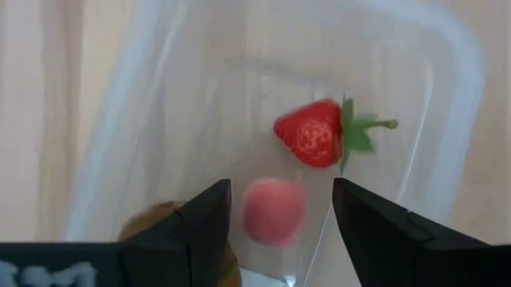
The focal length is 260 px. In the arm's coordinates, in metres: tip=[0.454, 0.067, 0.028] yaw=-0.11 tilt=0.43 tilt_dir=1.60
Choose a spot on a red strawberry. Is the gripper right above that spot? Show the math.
Red strawberry: at (313, 132)
Where the gripper would land: (279, 182)
Error right in the picture ≈ 0.014 m
Error up in the picture ≈ 0.024 m
Picture right, in the arm's axes = (cos(yaw), sin(yaw)) = (cos(-0.11), sin(-0.11)) = (0.994, -0.110)
Picture up, in the arm's axes = (-sin(yaw), cos(yaw)) = (0.110, 0.994)
Move = error right * picture right + error up * picture up = 0.014 * (0.994, -0.110) + 0.024 * (0.110, 0.994) = (0.017, 0.022) m
Target = tip + move = (0.454, 0.067) + (0.017, 0.022) = (0.471, 0.089) m
Length of the move = sqrt(0.017^2 + 0.022^2) = 0.028 m
Lined up (within 0.02 m)? 0.028 >= 0.02, so no
